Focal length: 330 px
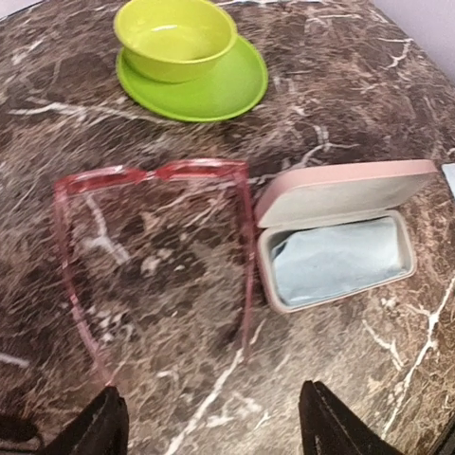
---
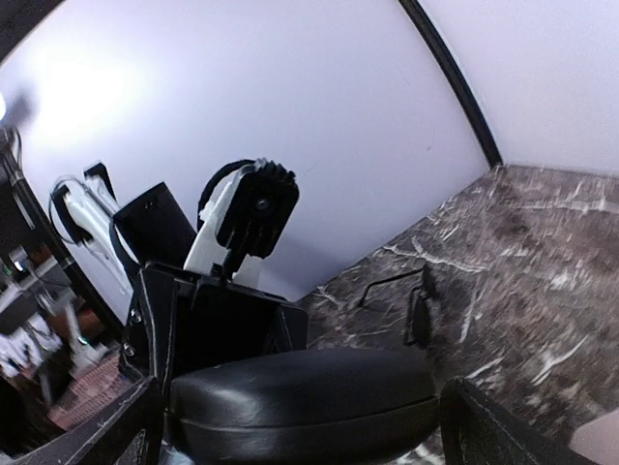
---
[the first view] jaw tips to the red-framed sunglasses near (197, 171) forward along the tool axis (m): 0.210
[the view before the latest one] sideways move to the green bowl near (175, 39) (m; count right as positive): -0.037
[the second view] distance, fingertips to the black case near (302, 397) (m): 0.044
